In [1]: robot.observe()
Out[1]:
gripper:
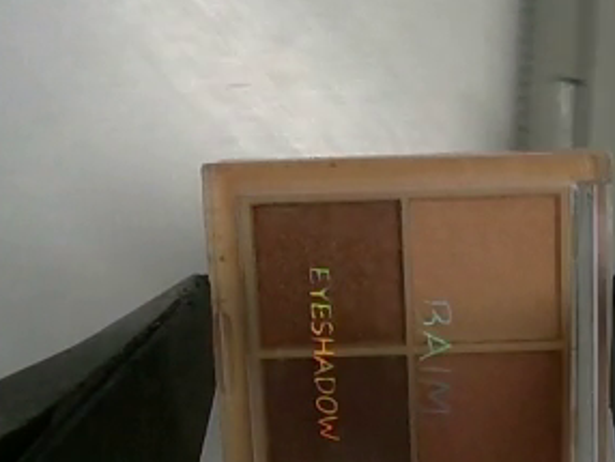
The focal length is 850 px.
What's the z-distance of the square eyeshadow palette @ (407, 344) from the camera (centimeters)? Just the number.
13.7
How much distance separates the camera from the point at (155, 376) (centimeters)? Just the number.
12.0
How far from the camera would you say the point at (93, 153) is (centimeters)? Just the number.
27.0
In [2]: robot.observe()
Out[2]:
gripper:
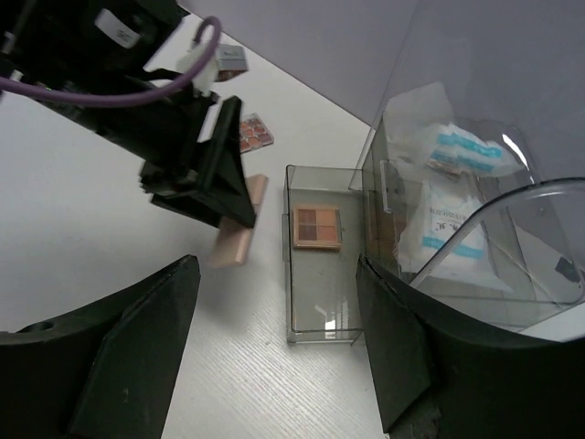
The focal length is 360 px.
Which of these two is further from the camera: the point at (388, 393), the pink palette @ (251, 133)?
pink palette @ (251, 133)
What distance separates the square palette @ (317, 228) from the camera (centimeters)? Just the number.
52.0
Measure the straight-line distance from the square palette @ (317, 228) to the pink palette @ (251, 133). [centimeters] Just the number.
21.5
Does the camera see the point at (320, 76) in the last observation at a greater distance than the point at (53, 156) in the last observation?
Yes
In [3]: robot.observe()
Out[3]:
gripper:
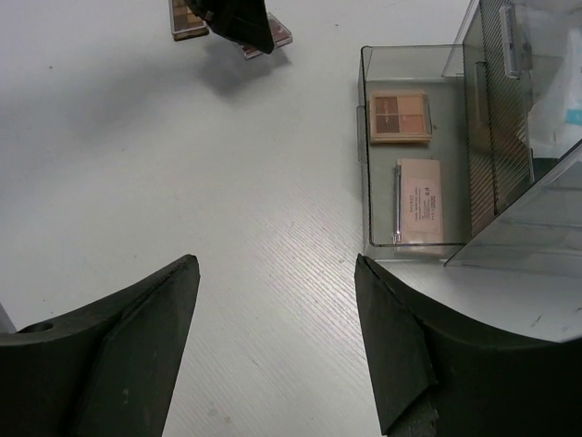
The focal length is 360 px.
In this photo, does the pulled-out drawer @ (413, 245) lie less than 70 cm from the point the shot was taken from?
Yes
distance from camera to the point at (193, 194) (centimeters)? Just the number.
41.3
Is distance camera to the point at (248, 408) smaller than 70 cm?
Yes
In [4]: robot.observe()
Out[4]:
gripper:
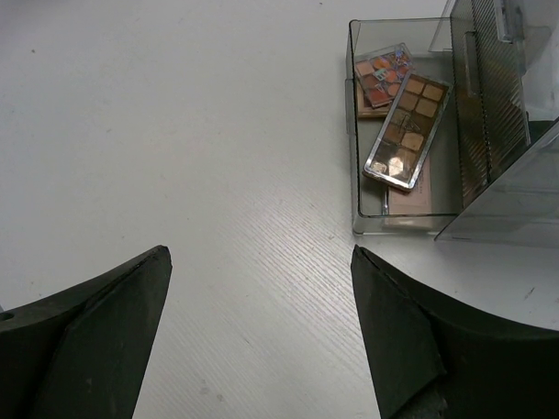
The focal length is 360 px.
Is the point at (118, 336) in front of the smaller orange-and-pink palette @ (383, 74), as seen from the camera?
Yes
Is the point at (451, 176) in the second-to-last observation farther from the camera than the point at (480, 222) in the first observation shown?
Yes
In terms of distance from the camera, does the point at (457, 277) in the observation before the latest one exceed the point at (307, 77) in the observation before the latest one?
No
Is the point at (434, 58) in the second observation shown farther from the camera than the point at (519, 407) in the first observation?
Yes
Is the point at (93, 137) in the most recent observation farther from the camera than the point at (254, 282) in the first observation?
Yes
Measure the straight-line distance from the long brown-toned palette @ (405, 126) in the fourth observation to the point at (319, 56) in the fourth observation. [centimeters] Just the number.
16.4
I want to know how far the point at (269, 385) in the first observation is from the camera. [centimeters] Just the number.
14.0
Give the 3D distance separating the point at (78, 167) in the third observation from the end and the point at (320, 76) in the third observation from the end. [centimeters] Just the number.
44.6
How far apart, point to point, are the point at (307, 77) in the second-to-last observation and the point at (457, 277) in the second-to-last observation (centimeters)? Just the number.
30.2
